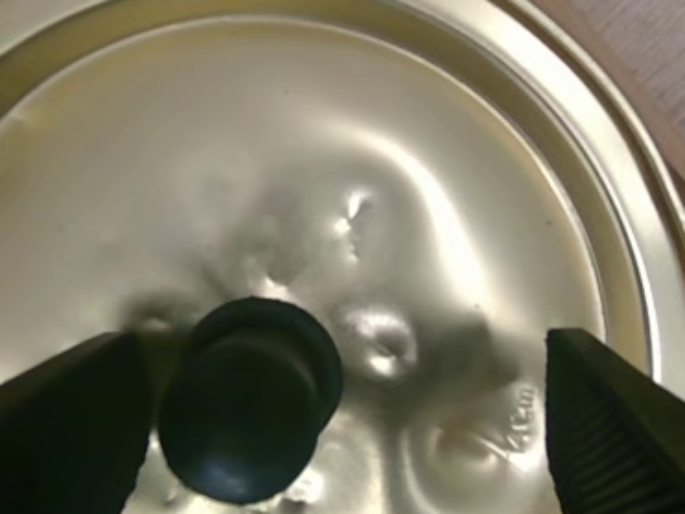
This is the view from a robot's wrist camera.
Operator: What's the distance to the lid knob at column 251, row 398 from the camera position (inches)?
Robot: The range from the camera to the lid knob at column 251, row 398 is 4.1 in.
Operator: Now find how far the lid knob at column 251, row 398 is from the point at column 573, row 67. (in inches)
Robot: The distance of the point at column 573, row 67 from the lid knob at column 251, row 398 is about 3.3 in.
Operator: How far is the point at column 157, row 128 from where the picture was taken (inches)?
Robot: Along the camera's viewing axis, the point at column 157, row 128 is 5.2 in out.
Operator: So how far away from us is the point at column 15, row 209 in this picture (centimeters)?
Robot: The point at column 15, row 209 lies at roughly 13.4 cm from the camera.
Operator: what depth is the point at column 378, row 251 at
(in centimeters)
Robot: Along the camera's viewing axis, the point at column 378, row 251 is 13.1 cm out.
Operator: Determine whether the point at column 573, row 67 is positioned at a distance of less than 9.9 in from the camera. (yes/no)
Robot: Yes.
